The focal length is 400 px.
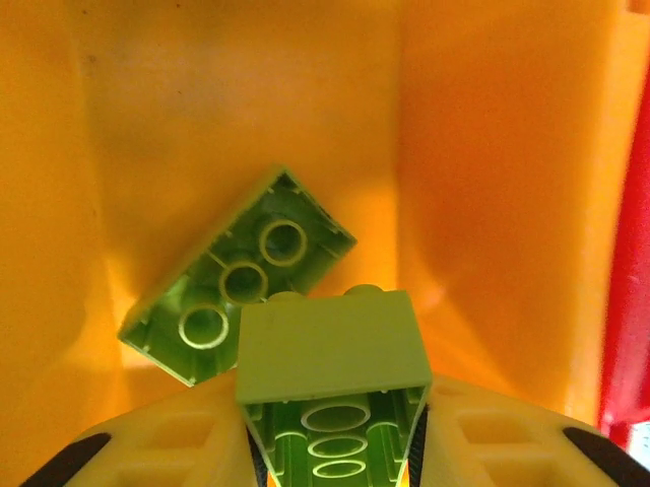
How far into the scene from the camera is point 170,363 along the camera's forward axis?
0.109 meters

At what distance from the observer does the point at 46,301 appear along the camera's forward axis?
0.078 metres

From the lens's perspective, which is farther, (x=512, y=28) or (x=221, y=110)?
(x=221, y=110)

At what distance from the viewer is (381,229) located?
144 mm

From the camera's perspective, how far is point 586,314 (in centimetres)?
7.9

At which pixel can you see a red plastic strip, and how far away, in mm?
(632, 254), 77 mm

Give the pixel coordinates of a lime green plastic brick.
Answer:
(325, 350)

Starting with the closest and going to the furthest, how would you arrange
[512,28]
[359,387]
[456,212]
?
1. [359,387]
2. [512,28]
3. [456,212]

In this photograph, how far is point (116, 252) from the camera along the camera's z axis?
0.117 meters

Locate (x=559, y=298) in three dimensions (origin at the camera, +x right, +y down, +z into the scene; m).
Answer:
(0.047, 0.011, 0.080)

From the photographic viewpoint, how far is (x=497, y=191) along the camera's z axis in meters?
0.095

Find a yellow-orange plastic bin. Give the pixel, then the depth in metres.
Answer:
(488, 152), 0.096 metres

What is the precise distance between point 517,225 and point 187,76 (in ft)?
0.321

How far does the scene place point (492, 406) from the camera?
0.231 ft

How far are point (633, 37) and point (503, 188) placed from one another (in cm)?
3.6

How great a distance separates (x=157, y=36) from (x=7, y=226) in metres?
0.070

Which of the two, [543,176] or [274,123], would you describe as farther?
[274,123]

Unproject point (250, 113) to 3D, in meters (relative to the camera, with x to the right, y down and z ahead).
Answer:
(-0.024, -0.040, 0.121)

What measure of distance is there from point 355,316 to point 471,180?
0.054 m

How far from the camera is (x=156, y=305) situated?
107 millimetres
